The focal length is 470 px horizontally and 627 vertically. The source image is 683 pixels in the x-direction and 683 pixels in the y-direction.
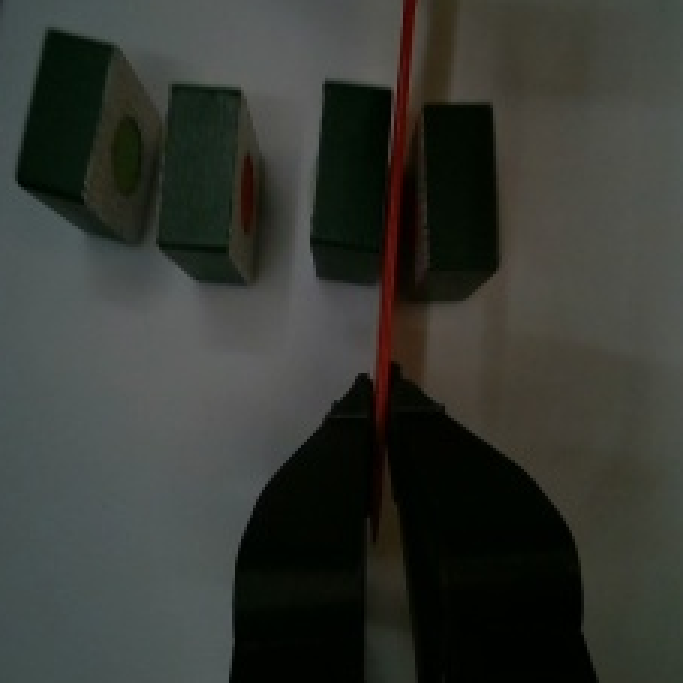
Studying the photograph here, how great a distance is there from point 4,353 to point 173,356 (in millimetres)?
54

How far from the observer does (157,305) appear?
14.8 centimetres

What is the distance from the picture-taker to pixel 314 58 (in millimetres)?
150

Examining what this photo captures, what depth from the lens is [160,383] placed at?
0.148 m

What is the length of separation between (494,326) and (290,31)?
9.5cm

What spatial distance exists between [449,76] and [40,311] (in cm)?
14.1

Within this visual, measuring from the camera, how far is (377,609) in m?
0.143

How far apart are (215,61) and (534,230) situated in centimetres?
10.8

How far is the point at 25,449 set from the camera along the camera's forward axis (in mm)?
148

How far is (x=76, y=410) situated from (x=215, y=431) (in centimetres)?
4.4

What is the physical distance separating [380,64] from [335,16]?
0.061 ft

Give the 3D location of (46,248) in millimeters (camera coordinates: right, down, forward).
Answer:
(-94, -22, 150)

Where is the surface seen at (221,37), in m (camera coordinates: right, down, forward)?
(-0.038, -0.073, 0.151)

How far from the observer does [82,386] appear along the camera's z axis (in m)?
0.148

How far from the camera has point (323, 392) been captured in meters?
0.147

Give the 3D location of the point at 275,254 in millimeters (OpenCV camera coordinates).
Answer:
(-21, -20, 148)

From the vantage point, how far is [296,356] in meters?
0.147

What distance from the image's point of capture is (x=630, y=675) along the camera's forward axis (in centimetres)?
14.2
